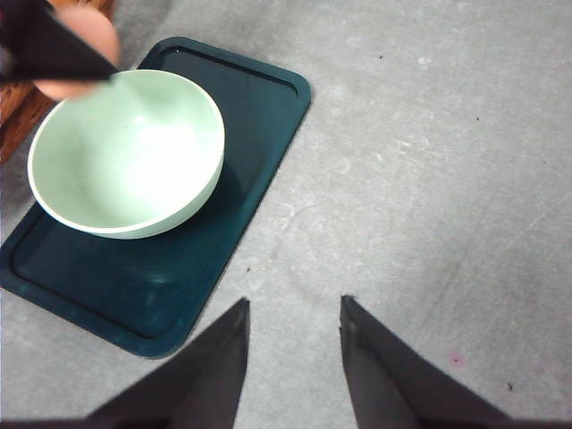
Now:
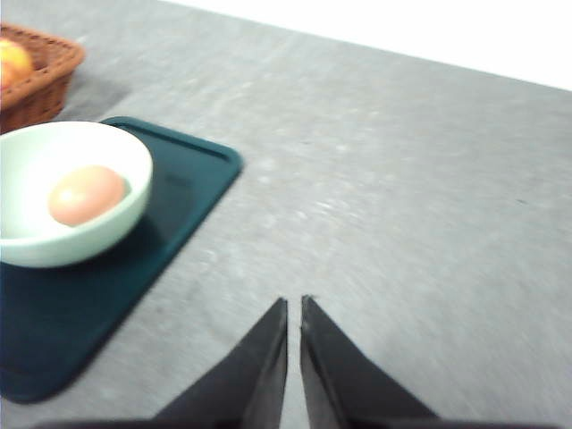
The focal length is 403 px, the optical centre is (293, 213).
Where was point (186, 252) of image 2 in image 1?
[265, 206]
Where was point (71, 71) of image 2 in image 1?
out of view
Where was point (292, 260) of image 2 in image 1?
[371, 213]
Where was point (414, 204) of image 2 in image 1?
[505, 136]
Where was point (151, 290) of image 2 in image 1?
[238, 248]
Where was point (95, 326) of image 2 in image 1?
[195, 289]
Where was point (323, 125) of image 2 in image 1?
[400, 28]
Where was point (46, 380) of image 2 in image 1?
[164, 341]
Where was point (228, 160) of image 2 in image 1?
[296, 90]
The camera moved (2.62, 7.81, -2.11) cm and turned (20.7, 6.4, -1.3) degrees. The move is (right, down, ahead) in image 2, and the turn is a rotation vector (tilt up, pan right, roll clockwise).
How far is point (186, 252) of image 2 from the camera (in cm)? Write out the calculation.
In image 1: (265, 206)
Lens distortion: small
Without the rotation = (265, 206) rotated by (-20.7, -6.4, 1.3) degrees = (214, 357)
Disparity in y = 357 - 252 = 105 px
Pixels from centre = 357 - 213 = 144 px
Depth = (focal length * move down - pixels from centre * move ahead) / disparity = (403 * 7.81 - 144 * (-2.11)) / 105 = (3147.43 - (-303.84)) / 105 = 3451.27 / 105 = 32.9 cm
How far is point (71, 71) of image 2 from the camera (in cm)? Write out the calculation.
In image 1: out of view, so can't triangulate
Estimated depth ~ 41.3 cm
